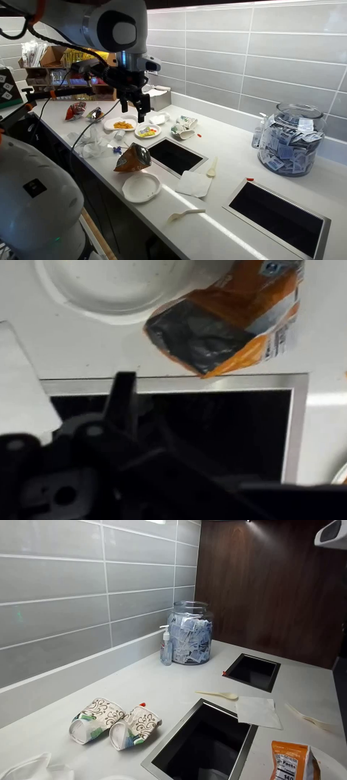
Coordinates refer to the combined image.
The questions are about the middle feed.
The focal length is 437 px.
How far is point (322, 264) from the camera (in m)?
0.43
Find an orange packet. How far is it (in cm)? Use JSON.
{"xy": [246, 306], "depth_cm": 30.8}
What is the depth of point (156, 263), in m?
0.41
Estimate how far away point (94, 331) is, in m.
0.43
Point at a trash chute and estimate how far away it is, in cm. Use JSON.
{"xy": [296, 425], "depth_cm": 48.1}
